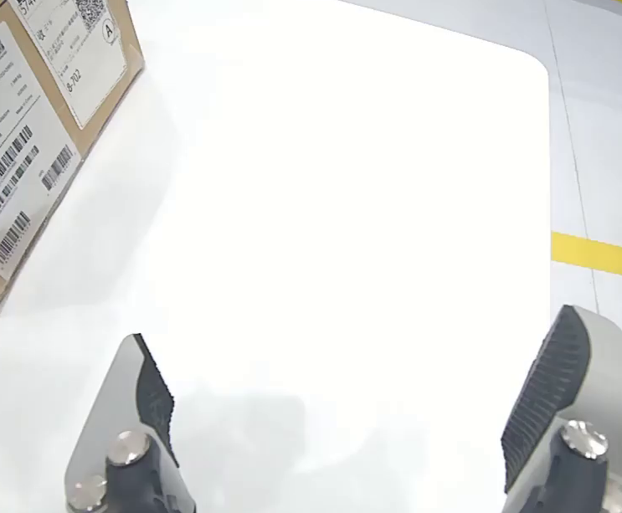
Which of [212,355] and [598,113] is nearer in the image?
[212,355]

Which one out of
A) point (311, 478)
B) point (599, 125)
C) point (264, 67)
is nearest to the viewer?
point (311, 478)

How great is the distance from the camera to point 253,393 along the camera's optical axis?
0.756ft

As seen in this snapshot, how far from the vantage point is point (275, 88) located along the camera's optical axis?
35.9cm

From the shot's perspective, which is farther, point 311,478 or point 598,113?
point 598,113

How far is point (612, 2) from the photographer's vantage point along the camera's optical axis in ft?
5.627

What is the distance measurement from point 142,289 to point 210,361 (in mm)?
64

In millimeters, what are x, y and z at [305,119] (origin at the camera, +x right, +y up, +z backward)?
(-6, 110, -342)

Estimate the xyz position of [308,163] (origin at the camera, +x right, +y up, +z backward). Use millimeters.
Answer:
(-3, 69, -318)

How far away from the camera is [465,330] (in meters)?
0.249

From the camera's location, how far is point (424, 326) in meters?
0.250

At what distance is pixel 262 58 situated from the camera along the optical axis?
14.87 inches

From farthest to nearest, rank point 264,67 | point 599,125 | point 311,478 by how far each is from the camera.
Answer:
point 599,125 → point 264,67 → point 311,478

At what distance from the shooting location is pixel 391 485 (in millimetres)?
204

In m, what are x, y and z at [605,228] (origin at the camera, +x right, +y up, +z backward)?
(0.836, 0.079, -1.057)

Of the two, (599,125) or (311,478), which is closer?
(311,478)

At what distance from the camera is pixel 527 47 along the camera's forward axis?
1.479 meters

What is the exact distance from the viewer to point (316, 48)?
15.34 inches

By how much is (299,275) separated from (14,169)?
0.176 meters

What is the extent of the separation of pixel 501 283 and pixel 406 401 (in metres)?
0.110

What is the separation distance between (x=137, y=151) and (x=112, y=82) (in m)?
0.052

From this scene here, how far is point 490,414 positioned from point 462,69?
12.74 inches

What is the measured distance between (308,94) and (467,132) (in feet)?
0.462
